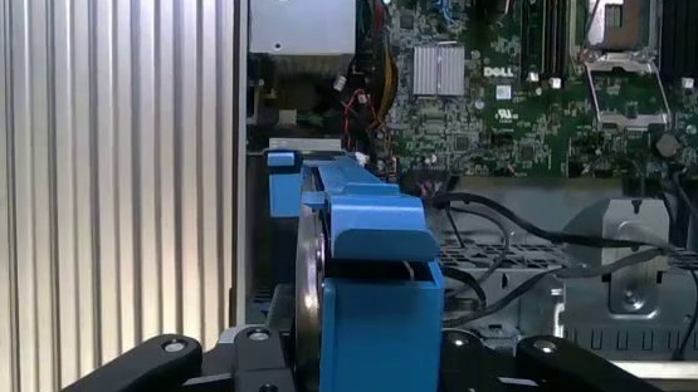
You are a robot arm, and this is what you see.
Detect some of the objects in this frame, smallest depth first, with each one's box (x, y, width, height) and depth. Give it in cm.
1. black cable: [445, 249, 223, 78], 34.5 cm
2. black cable: [440, 266, 47, 44], 36.5 cm
3. silver corrugated metal panel: [414, 45, 51, 50], 43.4 cm
4. black cable: [425, 192, 223, 57], 44.2 cm

